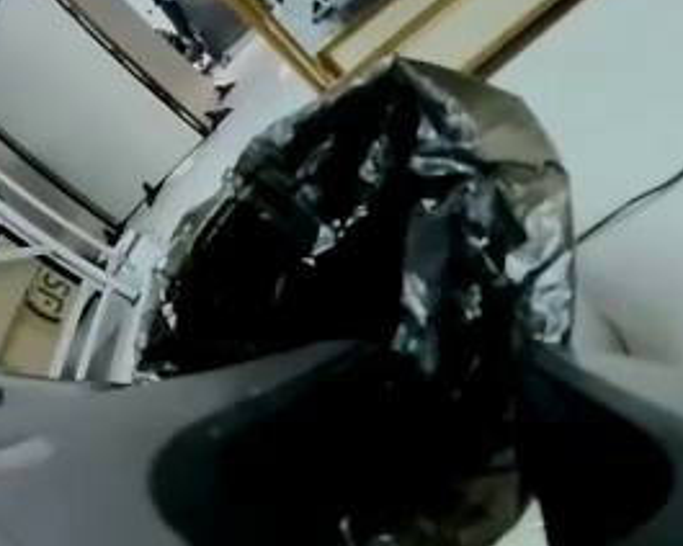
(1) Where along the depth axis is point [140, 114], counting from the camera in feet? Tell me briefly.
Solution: Estimated at 6.3 feet.
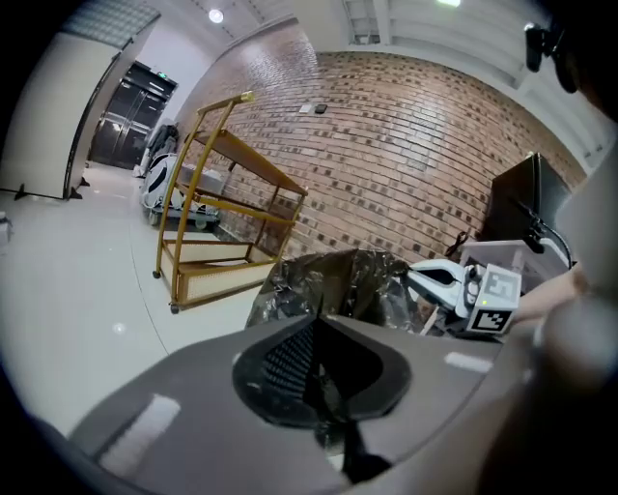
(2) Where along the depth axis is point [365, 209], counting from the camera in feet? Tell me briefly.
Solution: Estimated at 2.8 feet.
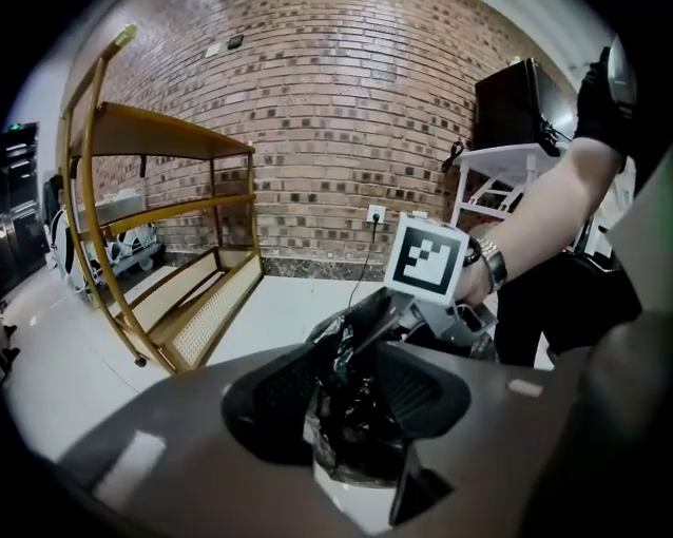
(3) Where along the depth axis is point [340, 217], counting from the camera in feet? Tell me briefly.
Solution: Estimated at 2.6 feet.
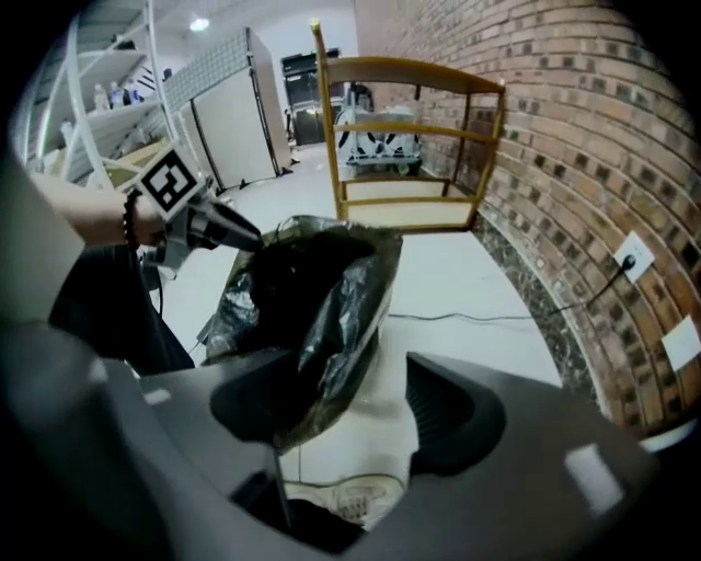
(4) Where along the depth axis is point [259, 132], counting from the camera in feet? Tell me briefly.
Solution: Estimated at 4.4 feet.
